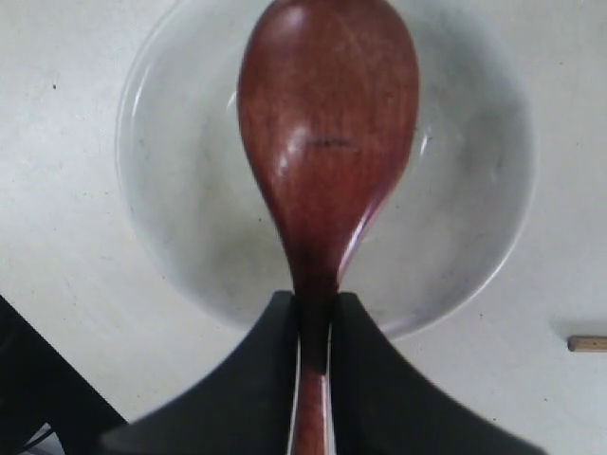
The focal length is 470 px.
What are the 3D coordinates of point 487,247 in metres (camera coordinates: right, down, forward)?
(0.058, 0.012, 0.149)

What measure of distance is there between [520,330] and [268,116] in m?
0.173

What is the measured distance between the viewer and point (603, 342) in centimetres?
21.7

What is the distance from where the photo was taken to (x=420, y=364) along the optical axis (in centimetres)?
23.3

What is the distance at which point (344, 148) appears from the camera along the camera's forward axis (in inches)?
4.31

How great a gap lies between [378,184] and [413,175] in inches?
2.97

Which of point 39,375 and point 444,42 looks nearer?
point 444,42

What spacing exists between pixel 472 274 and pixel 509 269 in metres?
0.067

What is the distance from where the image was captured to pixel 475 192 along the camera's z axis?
0.158 metres

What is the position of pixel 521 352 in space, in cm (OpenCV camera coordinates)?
(10.4, 6.8, 22.4)

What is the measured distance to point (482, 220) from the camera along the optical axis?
15.3 centimetres

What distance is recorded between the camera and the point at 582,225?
0.197 m

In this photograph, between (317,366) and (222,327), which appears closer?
(317,366)

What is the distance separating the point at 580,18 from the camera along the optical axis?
0.168 metres

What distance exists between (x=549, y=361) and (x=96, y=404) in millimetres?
240

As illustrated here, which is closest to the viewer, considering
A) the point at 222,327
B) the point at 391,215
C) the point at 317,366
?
the point at 317,366

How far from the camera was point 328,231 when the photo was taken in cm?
11.4

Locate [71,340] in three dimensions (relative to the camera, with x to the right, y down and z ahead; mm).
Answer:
(-121, 69, 247)

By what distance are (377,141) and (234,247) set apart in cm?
9.0

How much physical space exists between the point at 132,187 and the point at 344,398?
0.355ft

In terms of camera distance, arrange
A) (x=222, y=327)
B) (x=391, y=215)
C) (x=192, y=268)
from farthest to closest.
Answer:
(x=222, y=327) → (x=391, y=215) → (x=192, y=268)

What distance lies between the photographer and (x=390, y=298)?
172 mm

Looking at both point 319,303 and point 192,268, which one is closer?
point 319,303
